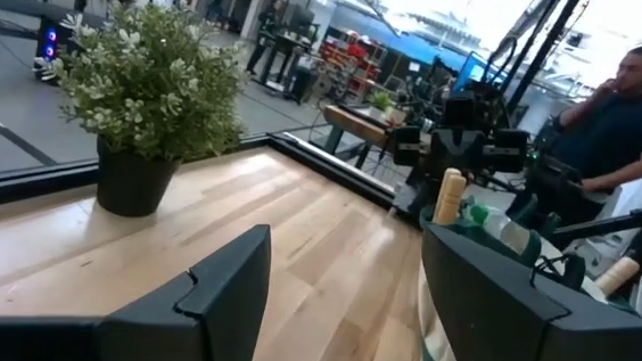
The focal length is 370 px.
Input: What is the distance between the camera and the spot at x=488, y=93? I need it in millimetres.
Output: The spot at x=488, y=93 sits about 609 mm away.
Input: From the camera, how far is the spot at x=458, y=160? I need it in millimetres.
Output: About 514 mm.
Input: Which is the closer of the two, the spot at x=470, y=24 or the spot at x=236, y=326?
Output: the spot at x=236, y=326
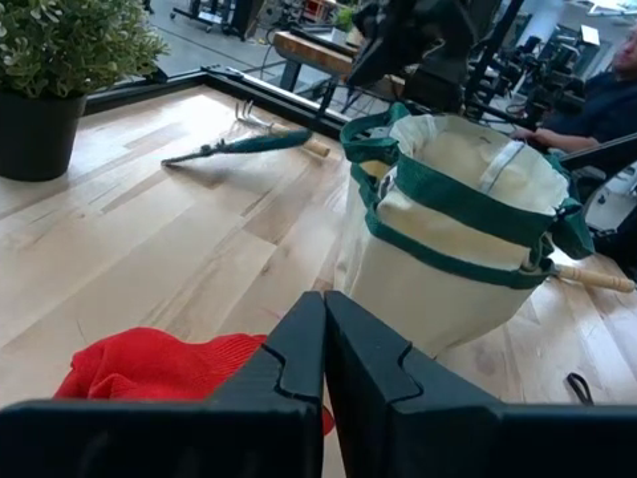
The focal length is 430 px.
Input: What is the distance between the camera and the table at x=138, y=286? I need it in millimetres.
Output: The table at x=138, y=286 sits about 300 mm away.
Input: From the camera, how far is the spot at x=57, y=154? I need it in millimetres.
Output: About 352 mm.
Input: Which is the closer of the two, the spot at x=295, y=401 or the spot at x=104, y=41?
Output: the spot at x=295, y=401
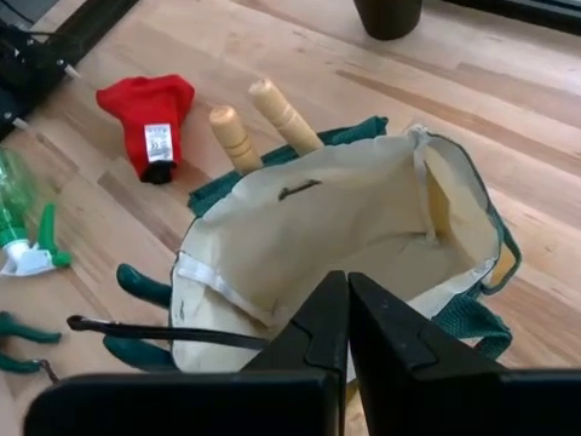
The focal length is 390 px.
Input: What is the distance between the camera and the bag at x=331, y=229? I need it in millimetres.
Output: The bag at x=331, y=229 sits about 310 mm away.
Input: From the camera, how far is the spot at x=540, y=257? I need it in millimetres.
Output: About 300 mm.
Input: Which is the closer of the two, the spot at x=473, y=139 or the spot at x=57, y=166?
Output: the spot at x=473, y=139
